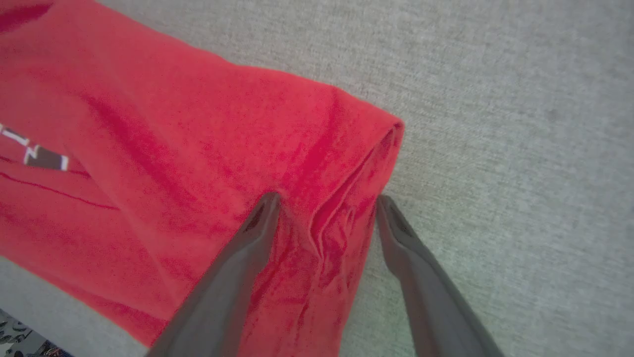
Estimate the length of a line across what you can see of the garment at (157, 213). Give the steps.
True size ≈ 12.8 cm
Edges: (123, 328), (206, 52)
Size in the image = √((206 − 123)² + (328 − 52)²) = 288 px
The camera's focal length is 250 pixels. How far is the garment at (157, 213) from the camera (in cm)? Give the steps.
Distance = focal length × true size ÷ size in the image = 250 × 12.8 ÷ 288 = 11.1 cm
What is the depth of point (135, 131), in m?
0.107
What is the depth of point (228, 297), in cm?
6.4
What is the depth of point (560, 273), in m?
0.087
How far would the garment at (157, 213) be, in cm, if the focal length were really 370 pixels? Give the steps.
Distance = focal length × true size ÷ size in the image = 370 × 12.8 ÷ 288 = 16.4 cm
